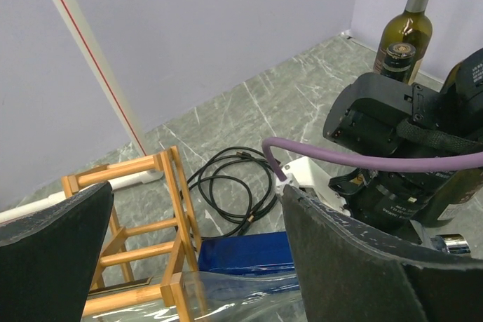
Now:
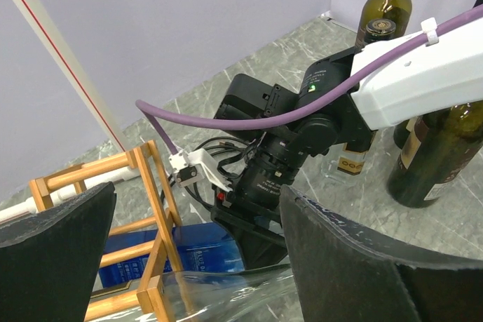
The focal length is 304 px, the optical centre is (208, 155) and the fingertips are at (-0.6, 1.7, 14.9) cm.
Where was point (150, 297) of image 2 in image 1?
[172, 292]
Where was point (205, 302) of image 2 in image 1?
[218, 302]
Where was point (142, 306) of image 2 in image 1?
[165, 299]
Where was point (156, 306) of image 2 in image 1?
[178, 301]
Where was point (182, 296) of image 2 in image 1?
[197, 295]
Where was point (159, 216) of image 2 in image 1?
[180, 218]
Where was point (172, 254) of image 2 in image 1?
[190, 254]
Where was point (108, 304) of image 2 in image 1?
[132, 296]
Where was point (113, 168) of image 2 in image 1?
[138, 171]
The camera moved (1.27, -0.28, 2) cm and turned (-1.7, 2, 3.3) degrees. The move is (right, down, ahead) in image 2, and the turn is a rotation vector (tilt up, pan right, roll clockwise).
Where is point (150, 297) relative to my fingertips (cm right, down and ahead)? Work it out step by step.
In image 1: (172, 292)
Lens distortion: small
With the camera's turn undone = (172, 292) rotated by (1.7, -2, -3.3) degrees = (169, 284)
Parallax in x = 169 - 150 = 19 px
Pixels from centre = 169 - 208 = -39 px
Depth = (focal length × move right - pixels from centre × move ahead) / parallax = (304 × 1.27 - (-39) × 2) / 19 = (386.08 - (-78)) / 19 = 464.08 / 19 = 24.4 cm
Right of the camera = (x - centre x) × depth / focal length = (150 - 208) × 24.4 / 304 = -4.7 cm
Down from the camera = (y - centre y) × depth / focal length = (297 - 155) × 24.4 / 304 = 11.4 cm
Offset = (right, down, depth) - fingertips = (-4.7, 11.4, 24.4) - (-0.6, 1.7, 14.9) = (-4.1, 9.7, 9.5) cm
Between the fingers? no
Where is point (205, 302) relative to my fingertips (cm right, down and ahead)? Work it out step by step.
In image 1: (218, 302)
Lens distortion: small
With the camera's turn undone = (218, 302) rotated by (1.7, -2, -3.3) degrees = (215, 290)
Parallax in y = 290 - 302 = -12 px
Pixels from centre = 290 - 155 = 135 px
Depth = (focal length × move down - pixels from centre × move ahead) / parallax = (304 × (-0.28) - 135 × 2) / (-12) = (-85.12 - 270) / (-12) = -355.12 / (-12) = 29.6 cm
Right of the camera = (x - centre x) × depth / focal length = (205 - 208) × 29.6 / 304 = -0.3 cm
Down from the camera = (y - centre y) × depth / focal length = (302 - 155) × 29.6 / 304 = 14.3 cm
Offset = (right, down, depth) - fingertips = (-0.3, 14.3, 29.6) - (-0.6, 1.7, 14.9) = (0.3, 12.6, 14.7) cm
Between the fingers? no
